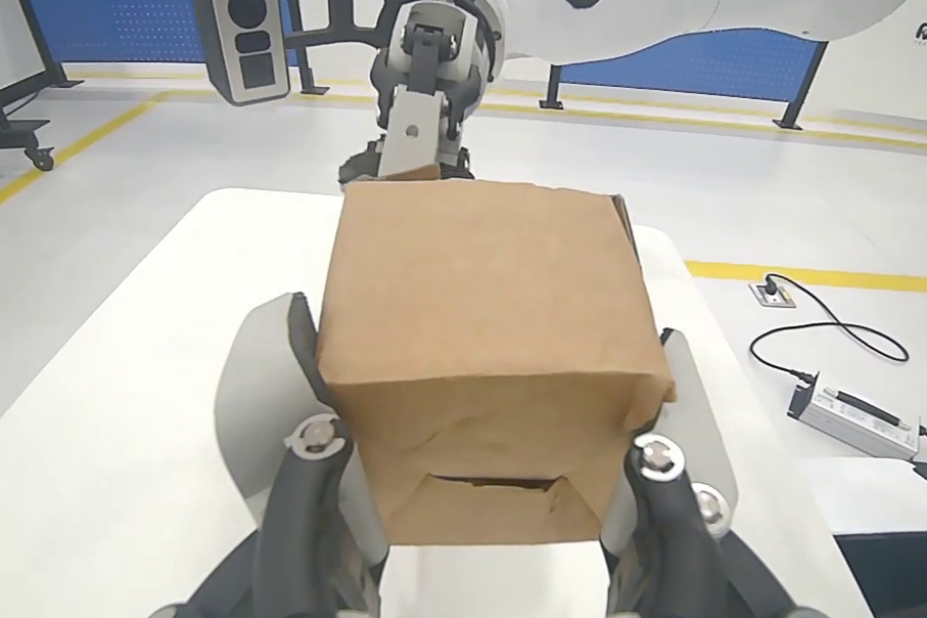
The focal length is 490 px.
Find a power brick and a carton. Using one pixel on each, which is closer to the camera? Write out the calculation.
Power brick: pixel (854, 412), depth ≈ 115.0 cm
Carton: pixel (480, 277), depth ≈ 11.8 cm
Depths: 11.8 < 115.0
Answer: carton
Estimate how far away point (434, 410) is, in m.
0.104
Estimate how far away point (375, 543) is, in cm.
9.4
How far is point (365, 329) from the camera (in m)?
0.106
